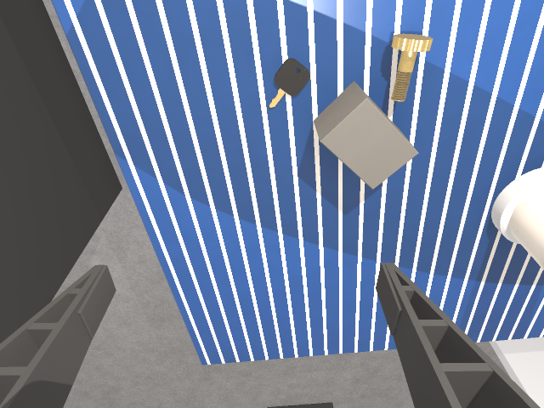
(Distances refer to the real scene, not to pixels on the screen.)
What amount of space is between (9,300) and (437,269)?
69.2 cm

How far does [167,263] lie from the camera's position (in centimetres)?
41.8

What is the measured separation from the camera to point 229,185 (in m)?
0.36

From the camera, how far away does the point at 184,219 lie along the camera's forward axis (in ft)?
1.25

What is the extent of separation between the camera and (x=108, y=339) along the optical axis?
1.50 m

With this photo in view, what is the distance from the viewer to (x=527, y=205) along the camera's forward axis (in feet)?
1.12

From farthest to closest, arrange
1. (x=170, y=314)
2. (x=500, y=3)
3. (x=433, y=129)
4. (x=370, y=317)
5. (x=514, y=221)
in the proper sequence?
1. (x=170, y=314)
2. (x=370, y=317)
3. (x=514, y=221)
4. (x=433, y=129)
5. (x=500, y=3)

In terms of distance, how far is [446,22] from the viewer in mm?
275

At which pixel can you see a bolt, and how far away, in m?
[407,60], 0.271 m

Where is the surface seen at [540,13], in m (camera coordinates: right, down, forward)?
(0.210, -0.149, 0.272)

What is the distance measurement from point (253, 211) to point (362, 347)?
298 mm

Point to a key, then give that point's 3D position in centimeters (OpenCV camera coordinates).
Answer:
[290,79], at (1.5, -10.5, 29.4)

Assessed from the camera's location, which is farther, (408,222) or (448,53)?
(408,222)

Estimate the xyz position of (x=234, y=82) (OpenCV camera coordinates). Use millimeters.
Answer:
(-32, -104, 298)

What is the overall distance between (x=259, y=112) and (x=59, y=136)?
2.206ft

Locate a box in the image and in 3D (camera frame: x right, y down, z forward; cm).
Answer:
(363, 137), at (7.3, -5.3, 27.8)

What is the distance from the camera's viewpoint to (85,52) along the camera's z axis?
0.28m

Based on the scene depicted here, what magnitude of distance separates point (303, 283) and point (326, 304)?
5.4 centimetres

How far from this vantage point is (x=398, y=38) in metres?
0.26

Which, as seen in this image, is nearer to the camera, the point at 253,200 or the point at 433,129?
the point at 433,129
